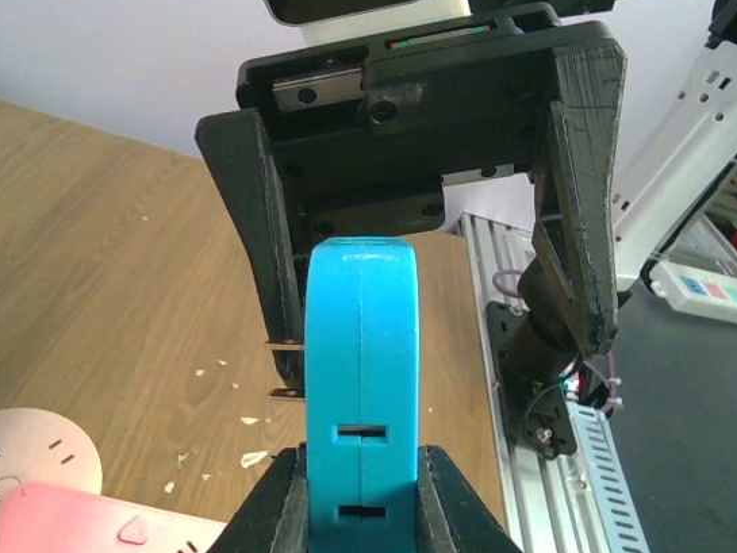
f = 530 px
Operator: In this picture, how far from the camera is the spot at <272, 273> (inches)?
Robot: Roughly 5.3 in
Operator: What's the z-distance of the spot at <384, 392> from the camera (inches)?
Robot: Roughly 3.0 in
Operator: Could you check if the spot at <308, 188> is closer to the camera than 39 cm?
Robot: Yes
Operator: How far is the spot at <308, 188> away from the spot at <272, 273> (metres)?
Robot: Roughly 0.061 m
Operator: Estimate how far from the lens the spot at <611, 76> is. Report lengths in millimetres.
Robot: Roughly 139 mm
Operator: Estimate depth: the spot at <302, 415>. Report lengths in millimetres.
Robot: Roughly 442 mm
